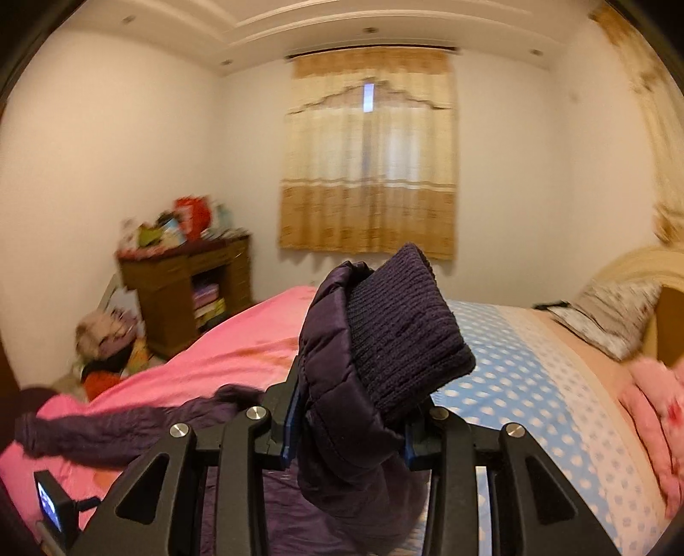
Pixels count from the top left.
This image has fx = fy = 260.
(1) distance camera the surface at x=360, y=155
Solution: Roughly 191 cm from the viewpoint.
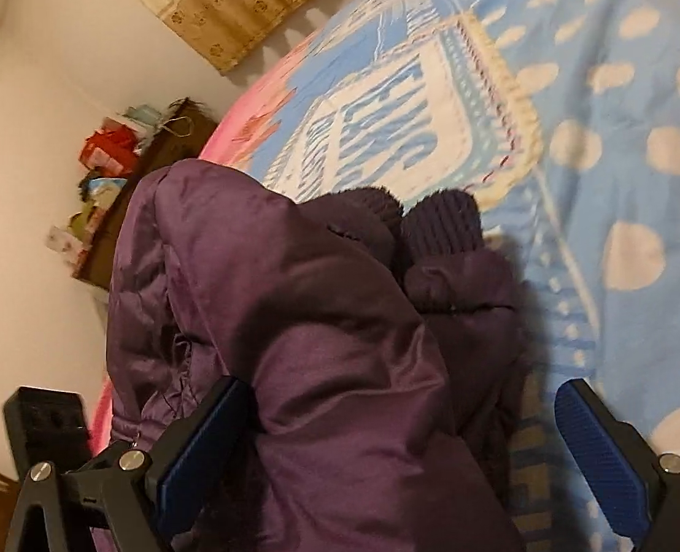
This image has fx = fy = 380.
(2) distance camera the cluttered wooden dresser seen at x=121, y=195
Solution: Roughly 162 cm from the viewpoint.
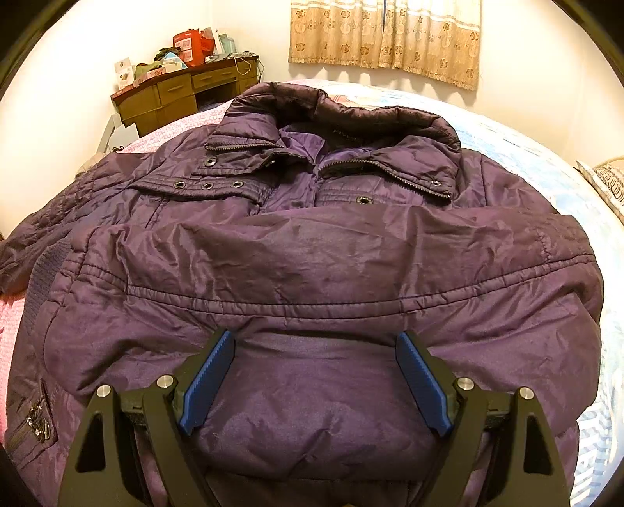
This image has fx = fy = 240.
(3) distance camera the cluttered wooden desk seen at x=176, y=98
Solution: Roughly 102 cm from the viewpoint.
